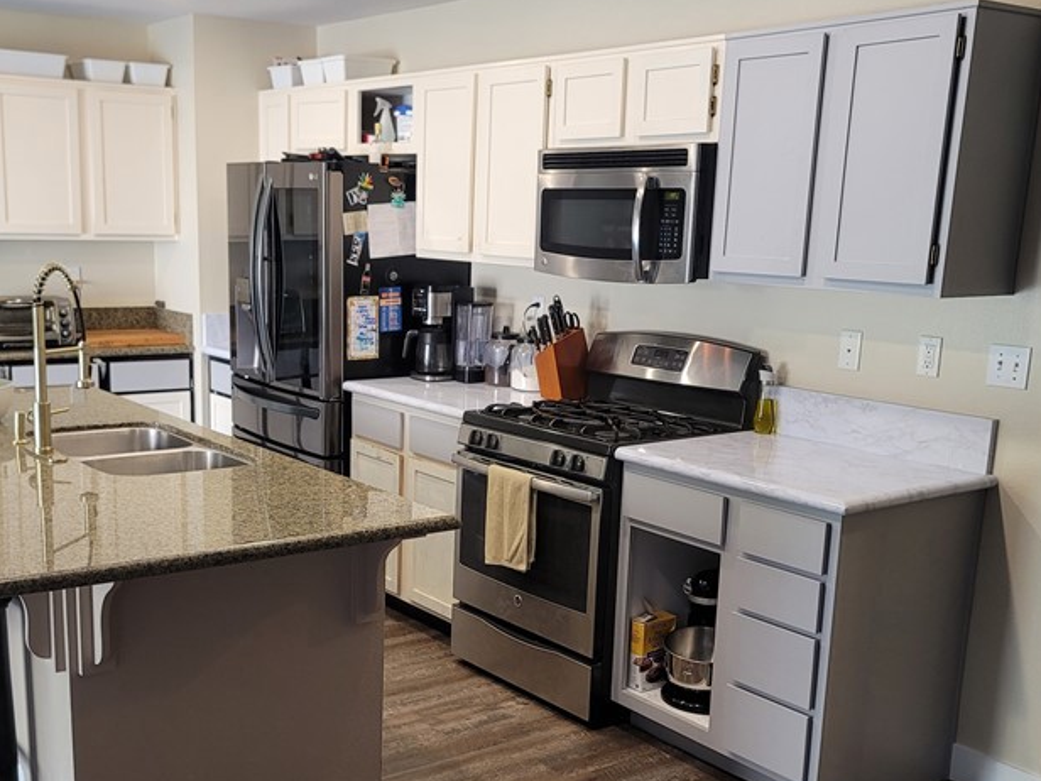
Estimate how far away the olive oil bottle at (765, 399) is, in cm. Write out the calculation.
Opposite edges: (770, 364), (764, 434)
Actual span: about 22.9 cm
Apparent span = sqrt((770 - 764)^2 + (434 - 364)^2) = 70 px
Focal length: about 1250 px
Depth = focal length * actual span / apparent span = 1250 * 22.9 / 70 = 408.9 cm
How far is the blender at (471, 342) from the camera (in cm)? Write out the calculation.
Opposite edges: (476, 300), (468, 383)
Actual span: about 34.4 cm
Apparent span = sqrt((476 - 468)^2 + (383 - 300)^2) = 83 px
Depth = focal length * actual span / apparent span = 1250 * 34.4 / 83 = 518.1 cm
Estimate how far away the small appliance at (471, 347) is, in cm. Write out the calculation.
Opposite edges: (475, 300), (470, 383)
Actual span: about 34.4 cm
Apparent span = sqrt((475 - 470)^2 + (383 - 300)^2) = 83 px
Depth = focal length * actual span / apparent span = 1250 * 34.4 / 83 = 518.1 cm
